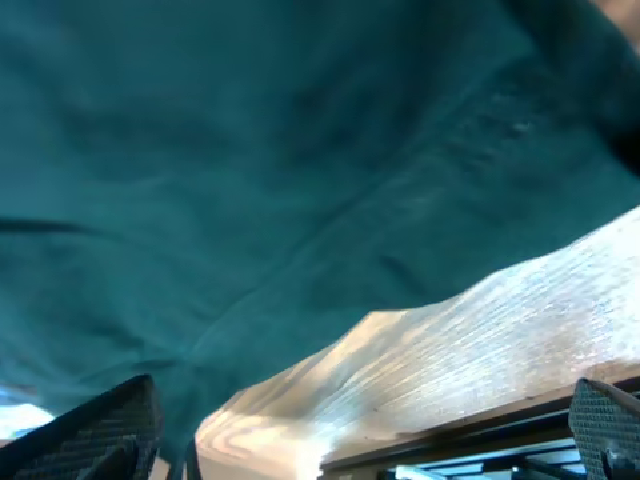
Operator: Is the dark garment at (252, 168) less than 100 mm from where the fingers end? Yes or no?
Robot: yes
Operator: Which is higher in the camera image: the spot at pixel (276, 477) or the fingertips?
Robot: the fingertips
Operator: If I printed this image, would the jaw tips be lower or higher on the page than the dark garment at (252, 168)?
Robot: lower
